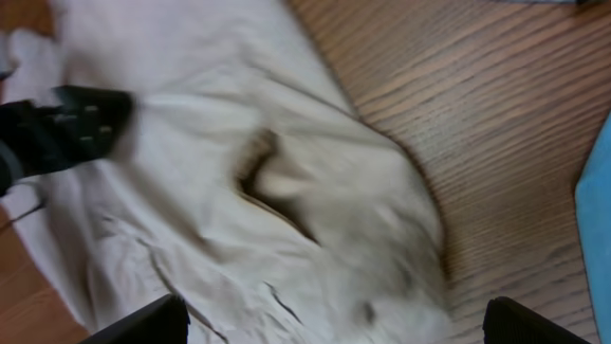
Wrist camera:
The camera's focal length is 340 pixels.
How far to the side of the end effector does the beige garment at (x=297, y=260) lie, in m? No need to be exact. left: 0.04 metres
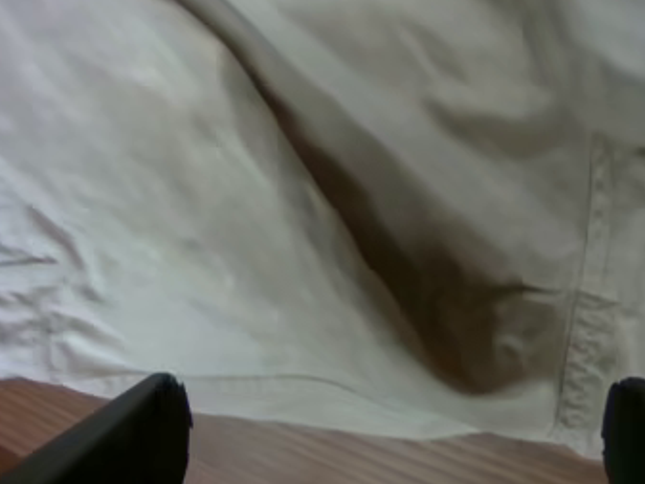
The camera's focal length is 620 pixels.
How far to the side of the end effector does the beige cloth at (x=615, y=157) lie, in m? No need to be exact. right: 0.09 metres
